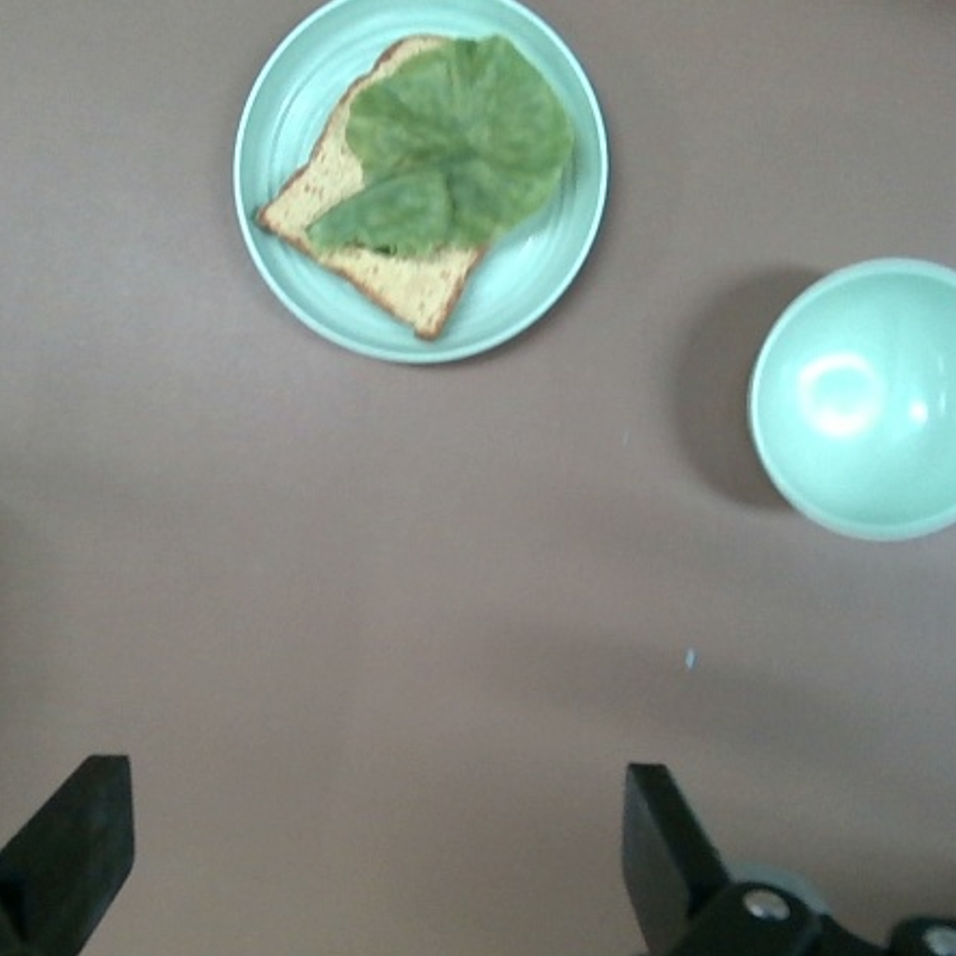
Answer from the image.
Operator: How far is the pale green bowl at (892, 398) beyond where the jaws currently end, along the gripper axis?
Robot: approximately 0.29 meters
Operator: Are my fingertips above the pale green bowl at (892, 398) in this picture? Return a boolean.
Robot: false
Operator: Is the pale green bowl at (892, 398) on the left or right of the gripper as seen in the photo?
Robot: right
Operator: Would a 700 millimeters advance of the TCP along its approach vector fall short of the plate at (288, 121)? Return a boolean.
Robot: false
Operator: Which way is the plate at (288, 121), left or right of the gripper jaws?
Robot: left
